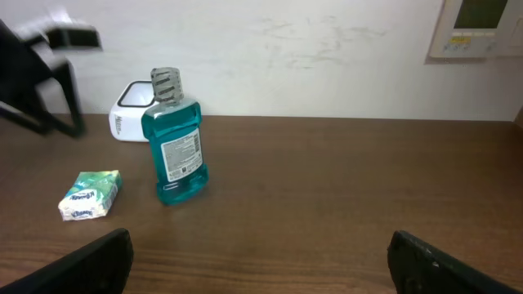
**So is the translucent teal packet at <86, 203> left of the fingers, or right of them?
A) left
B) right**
A)

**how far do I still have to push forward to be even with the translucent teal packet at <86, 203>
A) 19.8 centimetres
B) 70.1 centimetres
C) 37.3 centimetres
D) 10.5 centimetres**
A)

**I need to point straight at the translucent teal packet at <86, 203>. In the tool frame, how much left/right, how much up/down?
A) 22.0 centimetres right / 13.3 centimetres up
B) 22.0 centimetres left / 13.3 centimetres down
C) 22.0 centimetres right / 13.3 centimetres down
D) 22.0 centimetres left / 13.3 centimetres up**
B)

